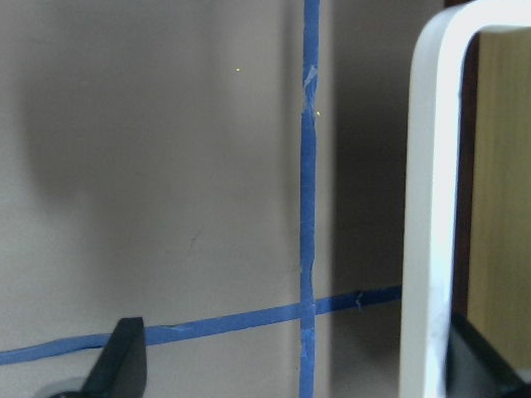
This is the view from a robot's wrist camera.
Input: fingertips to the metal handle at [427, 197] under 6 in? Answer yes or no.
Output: yes
